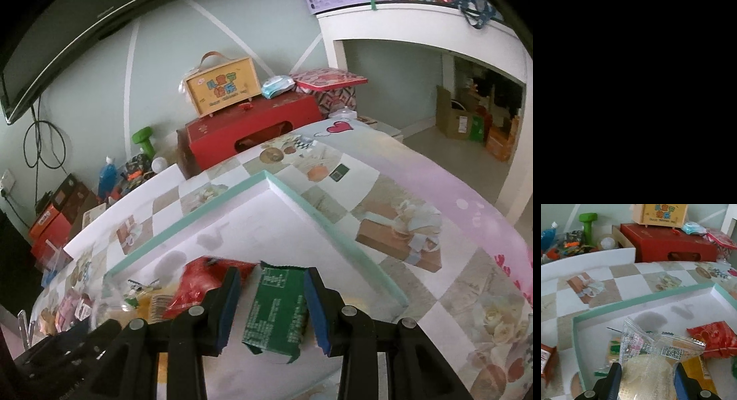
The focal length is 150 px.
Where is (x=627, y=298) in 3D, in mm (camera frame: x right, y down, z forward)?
(-20, -7, 266)

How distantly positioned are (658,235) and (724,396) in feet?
1.550

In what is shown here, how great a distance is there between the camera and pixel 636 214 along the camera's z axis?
52.0cm

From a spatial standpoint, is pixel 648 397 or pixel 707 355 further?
pixel 707 355

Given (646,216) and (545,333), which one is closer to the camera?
(545,333)

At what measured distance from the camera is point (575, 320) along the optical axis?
19.1cm

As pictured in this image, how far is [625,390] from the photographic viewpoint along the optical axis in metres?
0.100

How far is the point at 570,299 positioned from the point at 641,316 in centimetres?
13.5

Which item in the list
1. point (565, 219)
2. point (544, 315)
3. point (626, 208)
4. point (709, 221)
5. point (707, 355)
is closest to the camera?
point (707, 355)

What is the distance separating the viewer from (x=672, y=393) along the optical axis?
91 mm

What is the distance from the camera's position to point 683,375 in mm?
86

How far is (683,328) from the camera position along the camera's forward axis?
0.222m

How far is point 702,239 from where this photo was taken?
540 millimetres

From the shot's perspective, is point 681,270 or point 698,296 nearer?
point 698,296

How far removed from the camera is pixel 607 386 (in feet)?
0.251

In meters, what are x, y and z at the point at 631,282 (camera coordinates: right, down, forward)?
(-0.014, -0.039, 0.298)

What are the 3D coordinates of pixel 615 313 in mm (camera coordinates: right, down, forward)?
(-37, 18, 223)

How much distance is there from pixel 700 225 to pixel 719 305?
459 mm

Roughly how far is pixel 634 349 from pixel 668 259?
0.396 meters

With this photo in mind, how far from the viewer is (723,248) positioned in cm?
58.6

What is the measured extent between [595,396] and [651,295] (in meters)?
0.188

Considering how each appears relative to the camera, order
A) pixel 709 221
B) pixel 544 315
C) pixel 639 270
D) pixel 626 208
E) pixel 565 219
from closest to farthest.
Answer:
pixel 544 315
pixel 639 270
pixel 565 219
pixel 626 208
pixel 709 221

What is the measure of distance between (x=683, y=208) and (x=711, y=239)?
17.8 centimetres
